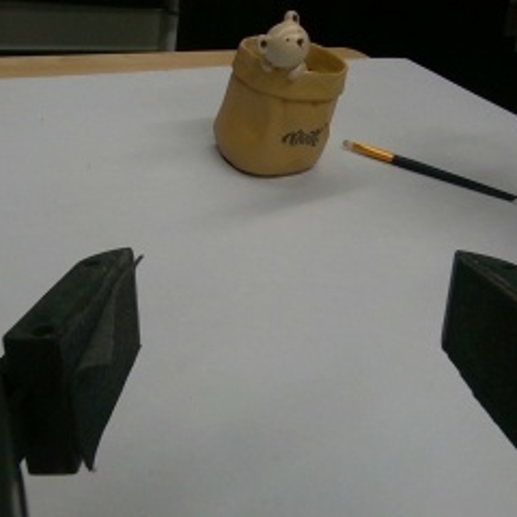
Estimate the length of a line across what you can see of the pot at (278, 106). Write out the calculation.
Actual span ≈ 7.5 cm
Edges: (229, 80), (332, 111)
Span in pixels = sqrt((332 - 229)^2 + (111 - 80)^2) = 108 px
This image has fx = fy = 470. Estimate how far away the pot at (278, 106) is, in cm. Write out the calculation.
Distance from the camera = focal length * actual span / span in pixels = 470 * 7.5 / 108 = 32.6 cm
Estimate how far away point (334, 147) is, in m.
0.410
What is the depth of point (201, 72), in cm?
48.1
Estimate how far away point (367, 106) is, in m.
0.501
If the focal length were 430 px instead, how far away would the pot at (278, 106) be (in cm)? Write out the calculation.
Distance from the camera = focal length * actual span / span in pixels = 430 * 7.5 / 108 = 29.9 cm
